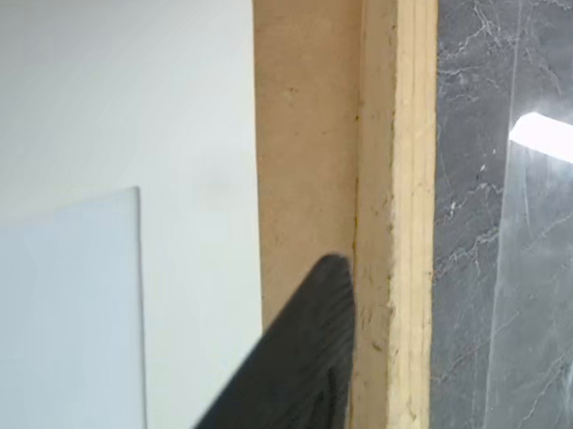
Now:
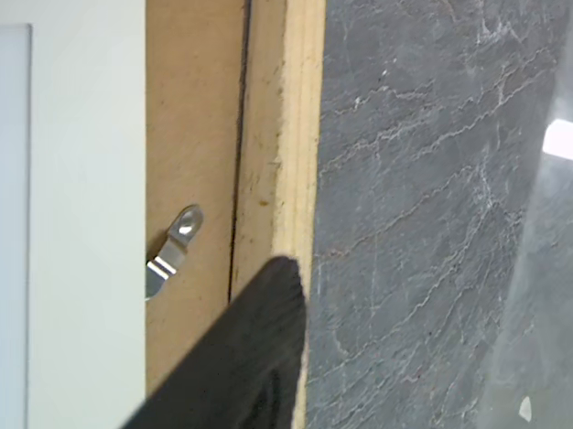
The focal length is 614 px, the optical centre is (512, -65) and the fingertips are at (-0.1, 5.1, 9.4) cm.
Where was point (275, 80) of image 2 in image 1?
[384, 213]
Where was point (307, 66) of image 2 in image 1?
[417, 195]
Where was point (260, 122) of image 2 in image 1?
[371, 255]
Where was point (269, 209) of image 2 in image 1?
[383, 357]
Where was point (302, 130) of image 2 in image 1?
[414, 266]
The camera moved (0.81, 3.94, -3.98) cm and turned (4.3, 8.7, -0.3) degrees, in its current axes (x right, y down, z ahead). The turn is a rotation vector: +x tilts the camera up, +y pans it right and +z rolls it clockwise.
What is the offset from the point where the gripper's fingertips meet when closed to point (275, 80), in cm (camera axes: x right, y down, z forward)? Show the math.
Same point in image 1: (384, 213)
Lens distortion: small
With the camera's turn undone = (384, 213) rotated by (-4.3, -8.7, 0.3) degrees = (274, 284)
Parallax in y = 284 - 80 = 204 px
Pixels from centre = 284 - (-65) = 349 px
Depth = (focal length * move down - pixels from centre * move ahead) / parallax = (614 * 3.94 - 349 * (-3.98)) / 204 = (2419.16 - (-1389.02)) / 204 = 3808.18 / 204 = 18.7 cm
Right of the camera ≈ -7.3 cm
Down from the camera ≈ 4.1 cm
Offset = (right, down, depth) - fingertips = (-7.3, 4.1, 18.7) - (-0.1, 5.1, 9.4) = (-7.2, -1.0, 9.3) cm
Between the fingers? no
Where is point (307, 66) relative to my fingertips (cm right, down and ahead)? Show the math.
Same point in image 1: (417, 195)
Lens distortion: small
With the camera's turn undone = (417, 195) rotated by (-4.3, -8.7, 0.3) degrees = (311, 262)
Parallax in y = 262 - 66 = 196 px
Pixels from centre = 262 - (-65) = 327 px
Depth = (focal length * move down - pixels from centre * move ahead) / parallax = (614 * 3.94 - 327 * (-3.98)) / 196 = (2419.16 - (-1301.46)) / 196 = 3720.62 / 196 = 19.0 cm
Right of the camera ≈ -6.4 cm
Down from the camera ≈ 3.8 cm
Offset = (right, down, depth) - fingertips = (-6.4, 3.8, 19.0) - (-0.1, 5.1, 9.4) = (-6.3, -1.3, 9.6) cm
Between the fingers? no
